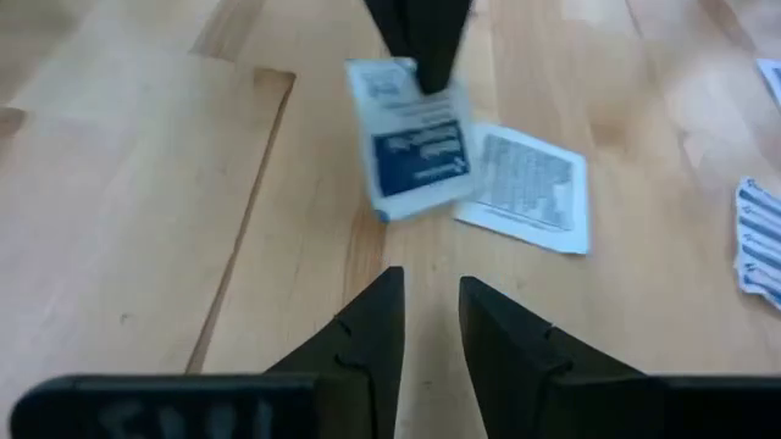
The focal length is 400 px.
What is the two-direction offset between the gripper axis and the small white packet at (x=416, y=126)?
0.3 cm to the left; 4.2 cm up
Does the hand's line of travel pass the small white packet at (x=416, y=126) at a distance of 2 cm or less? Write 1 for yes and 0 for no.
0
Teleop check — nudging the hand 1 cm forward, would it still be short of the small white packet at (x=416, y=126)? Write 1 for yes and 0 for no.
1
